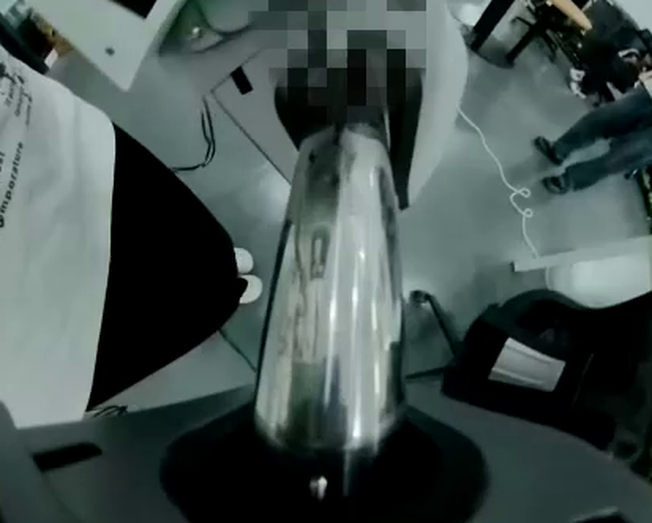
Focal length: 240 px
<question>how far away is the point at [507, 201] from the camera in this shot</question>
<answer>about 1160mm</answer>
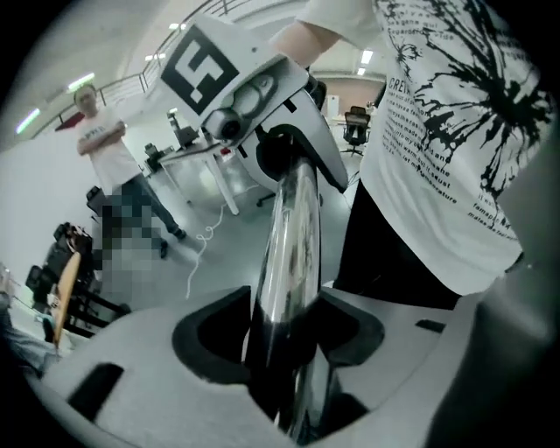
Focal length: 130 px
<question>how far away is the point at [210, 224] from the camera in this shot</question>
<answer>about 1426mm</answer>
